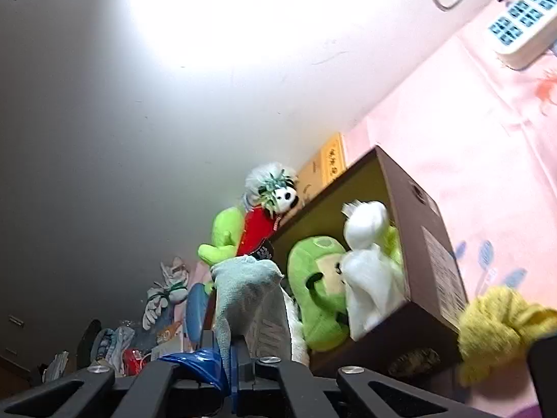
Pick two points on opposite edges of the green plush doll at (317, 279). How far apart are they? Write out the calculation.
Physical span ≈ 13.1 cm
Endpoints: (316, 236), (319, 350)
Span in pixels = √((319 − 316)² + (350 − 236)²) = 114 px
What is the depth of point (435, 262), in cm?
28.7
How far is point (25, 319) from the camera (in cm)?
159.9
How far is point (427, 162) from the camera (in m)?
0.436
